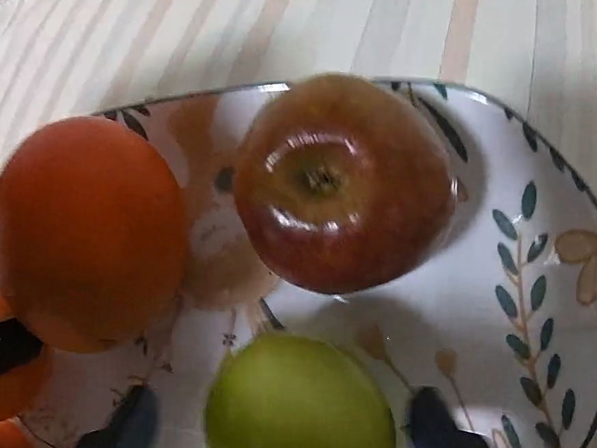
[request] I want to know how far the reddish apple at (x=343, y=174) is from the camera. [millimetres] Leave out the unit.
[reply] 95
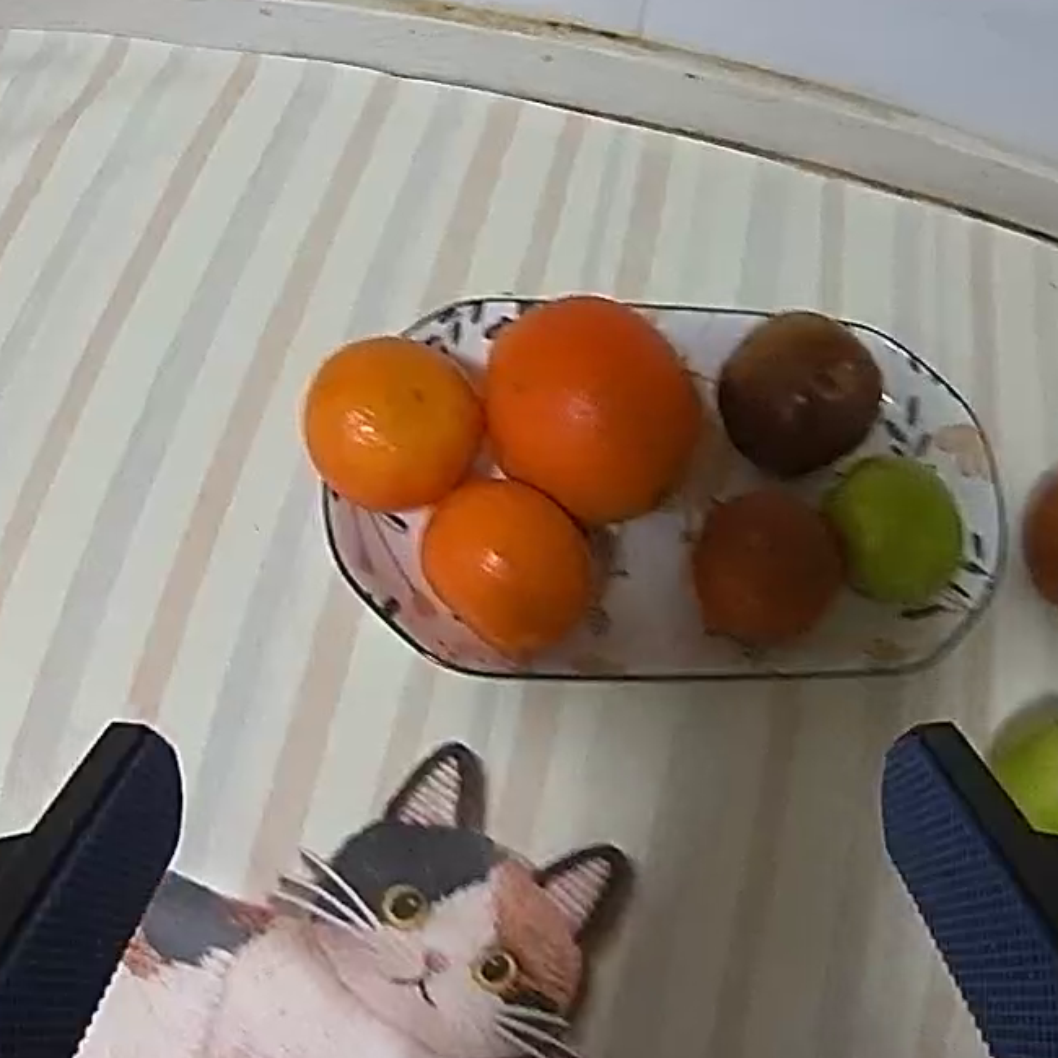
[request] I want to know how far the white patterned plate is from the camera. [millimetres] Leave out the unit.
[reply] 373
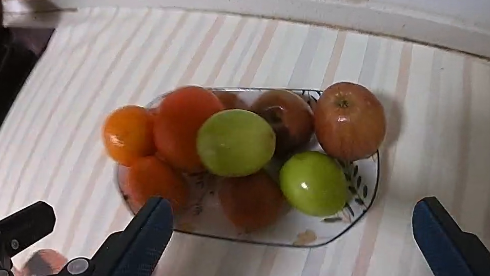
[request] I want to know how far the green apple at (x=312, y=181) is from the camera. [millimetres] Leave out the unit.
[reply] 254
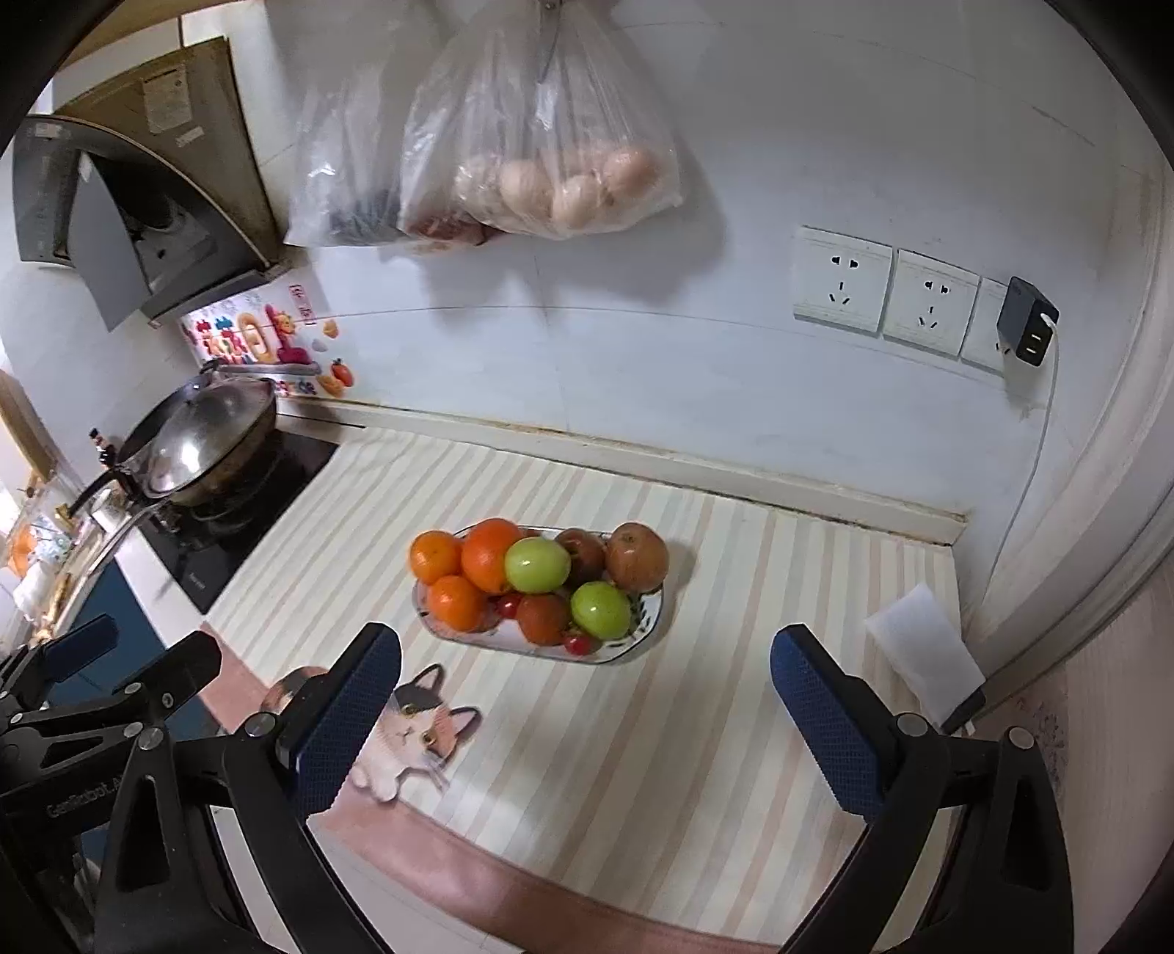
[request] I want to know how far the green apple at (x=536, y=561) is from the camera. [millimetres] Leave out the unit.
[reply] 414
